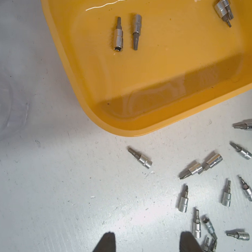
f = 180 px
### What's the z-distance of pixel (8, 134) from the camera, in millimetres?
about 211 millimetres

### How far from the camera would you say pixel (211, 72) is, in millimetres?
about 253 millimetres

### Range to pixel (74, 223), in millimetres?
about 223 millimetres

